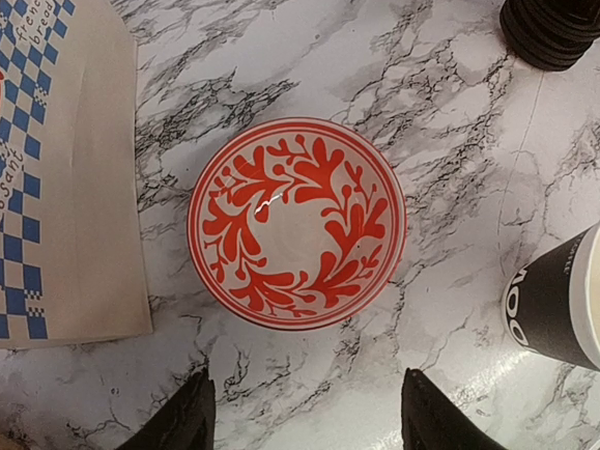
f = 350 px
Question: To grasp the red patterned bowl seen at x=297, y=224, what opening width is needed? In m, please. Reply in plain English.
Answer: To fit around the red patterned bowl seen at x=297, y=224, the fingers should spread 0.115 m.

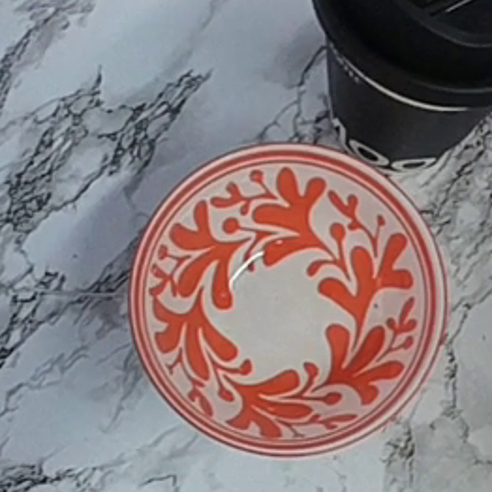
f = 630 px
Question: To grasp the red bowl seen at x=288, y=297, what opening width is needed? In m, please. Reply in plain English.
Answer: To fit around the red bowl seen at x=288, y=297, the fingers should spread 0.115 m.

